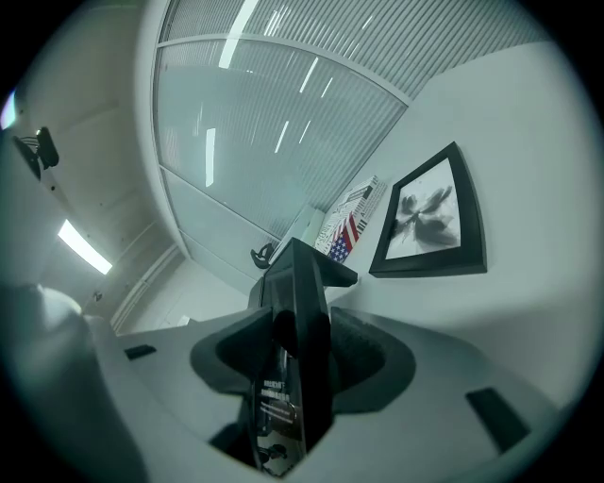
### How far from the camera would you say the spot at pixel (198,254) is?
It's about 216.9 centimeters away.

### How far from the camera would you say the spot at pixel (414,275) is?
It's about 10.6 centimeters away.

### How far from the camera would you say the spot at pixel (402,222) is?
It's about 14.8 centimeters away.

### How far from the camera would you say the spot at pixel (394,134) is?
It's about 34.9 centimeters away.

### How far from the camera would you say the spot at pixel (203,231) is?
It's about 151.0 centimeters away.

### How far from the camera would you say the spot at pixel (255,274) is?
It's about 177.9 centimeters away.

